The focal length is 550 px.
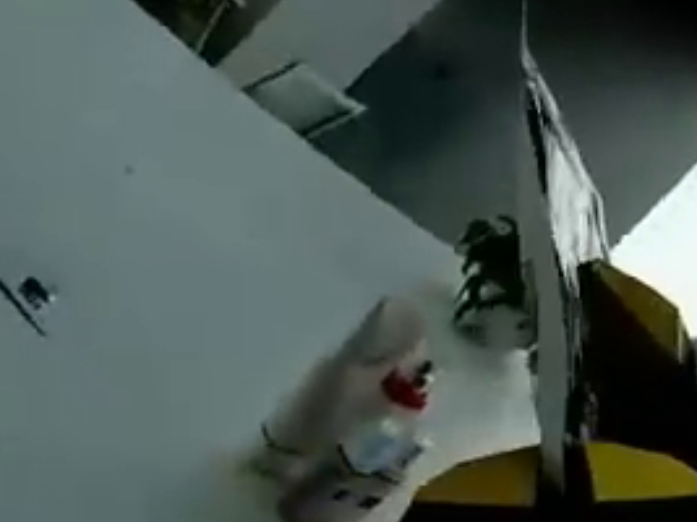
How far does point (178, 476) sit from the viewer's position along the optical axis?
36.0 centimetres

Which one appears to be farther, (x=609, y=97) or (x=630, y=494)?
(x=609, y=97)

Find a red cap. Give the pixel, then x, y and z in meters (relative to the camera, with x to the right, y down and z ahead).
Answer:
[405, 387], at (0.040, 0.097, 0.419)

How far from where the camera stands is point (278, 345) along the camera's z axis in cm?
60.0

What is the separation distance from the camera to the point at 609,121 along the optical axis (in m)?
2.75

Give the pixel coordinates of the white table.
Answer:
[14,481]

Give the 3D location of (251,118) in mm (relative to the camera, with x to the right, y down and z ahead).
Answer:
(-218, -290, 1152)

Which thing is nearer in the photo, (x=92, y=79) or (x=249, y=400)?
(x=249, y=400)

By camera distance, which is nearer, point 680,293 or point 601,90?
point 680,293

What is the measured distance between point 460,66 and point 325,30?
109.6 centimetres

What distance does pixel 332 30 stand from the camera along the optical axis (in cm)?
294.1

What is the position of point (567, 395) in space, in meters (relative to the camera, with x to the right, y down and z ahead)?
(0.039, 0.026, 0.094)

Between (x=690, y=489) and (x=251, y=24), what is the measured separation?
3.06 metres

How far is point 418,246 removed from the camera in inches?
59.13

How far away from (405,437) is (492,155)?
2.97 m

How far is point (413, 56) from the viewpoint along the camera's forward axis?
12.527ft

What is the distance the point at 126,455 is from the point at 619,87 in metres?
3.17

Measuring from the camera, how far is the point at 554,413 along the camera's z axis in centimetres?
9.5

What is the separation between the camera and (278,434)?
0.41 meters
